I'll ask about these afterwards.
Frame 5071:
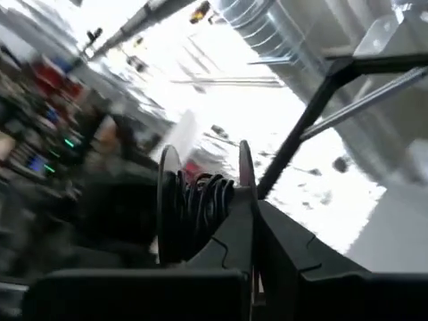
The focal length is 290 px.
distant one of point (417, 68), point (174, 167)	point (417, 68)
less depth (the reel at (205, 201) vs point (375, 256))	reel at (205, 201)
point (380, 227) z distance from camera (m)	3.17
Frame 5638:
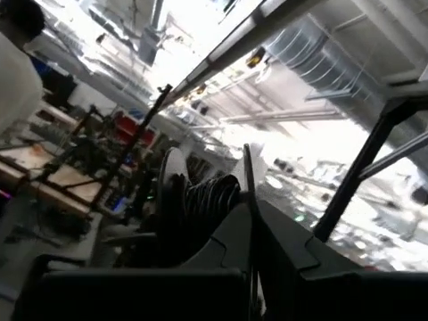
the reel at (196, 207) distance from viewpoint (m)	0.12
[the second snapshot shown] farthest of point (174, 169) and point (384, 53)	point (384, 53)
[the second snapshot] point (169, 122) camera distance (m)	5.59
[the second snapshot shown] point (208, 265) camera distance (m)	0.06
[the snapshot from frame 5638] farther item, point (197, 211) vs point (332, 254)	point (197, 211)
